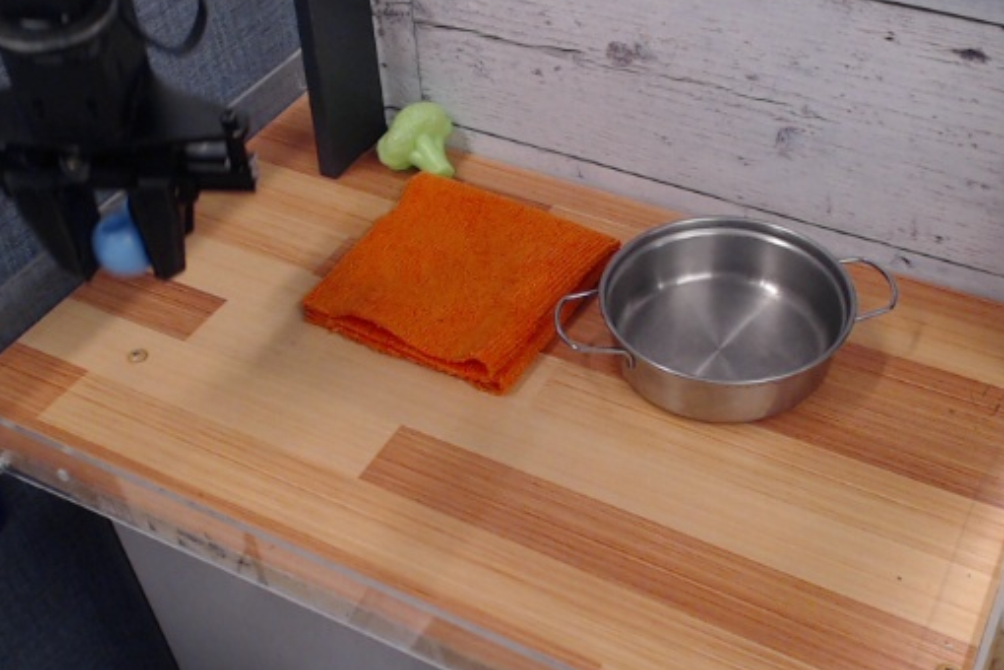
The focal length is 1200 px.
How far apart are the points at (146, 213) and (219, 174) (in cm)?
2.8
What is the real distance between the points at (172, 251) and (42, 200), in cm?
4.5
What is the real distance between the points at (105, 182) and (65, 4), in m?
0.08
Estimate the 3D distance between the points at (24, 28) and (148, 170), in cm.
6.3
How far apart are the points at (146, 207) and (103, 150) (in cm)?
2.5
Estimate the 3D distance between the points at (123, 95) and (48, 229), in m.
0.06
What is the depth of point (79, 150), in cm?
38.0
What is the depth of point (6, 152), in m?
0.39
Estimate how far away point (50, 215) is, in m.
0.40
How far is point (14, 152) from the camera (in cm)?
39.1
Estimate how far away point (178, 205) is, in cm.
40.2
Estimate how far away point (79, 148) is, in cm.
37.9
